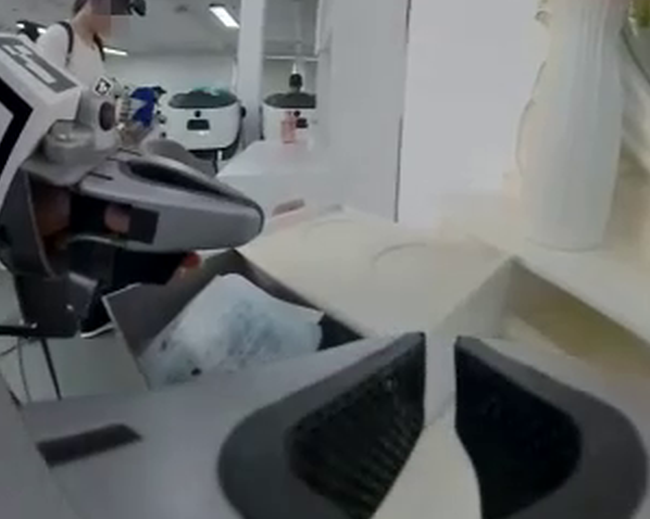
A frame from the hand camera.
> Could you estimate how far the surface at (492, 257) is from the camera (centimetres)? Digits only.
25.2
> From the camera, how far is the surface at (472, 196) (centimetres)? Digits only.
42.2
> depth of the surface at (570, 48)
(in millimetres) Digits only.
176
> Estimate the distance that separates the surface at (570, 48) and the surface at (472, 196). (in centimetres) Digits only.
26.0
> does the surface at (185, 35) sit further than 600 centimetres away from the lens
No.
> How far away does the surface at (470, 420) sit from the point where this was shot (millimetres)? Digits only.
91
